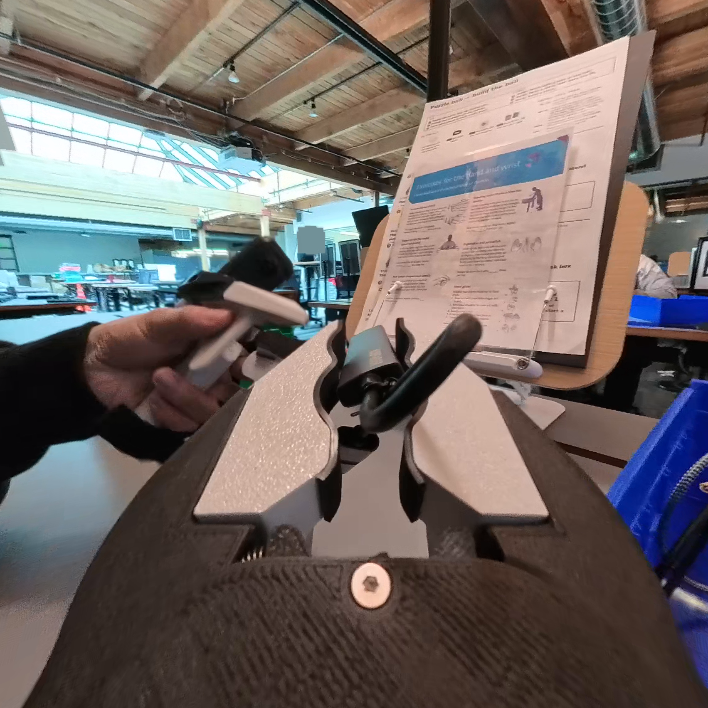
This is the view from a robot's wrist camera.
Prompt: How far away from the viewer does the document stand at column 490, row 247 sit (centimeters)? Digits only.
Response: 40.3

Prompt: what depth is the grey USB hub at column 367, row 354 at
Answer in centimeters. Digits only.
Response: 11.9

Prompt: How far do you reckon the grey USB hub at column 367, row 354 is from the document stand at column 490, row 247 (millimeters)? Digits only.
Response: 352

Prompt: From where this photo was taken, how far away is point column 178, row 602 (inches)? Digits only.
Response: 1.9

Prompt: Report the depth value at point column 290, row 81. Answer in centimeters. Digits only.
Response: 424.9

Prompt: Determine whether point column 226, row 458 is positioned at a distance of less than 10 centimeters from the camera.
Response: Yes.

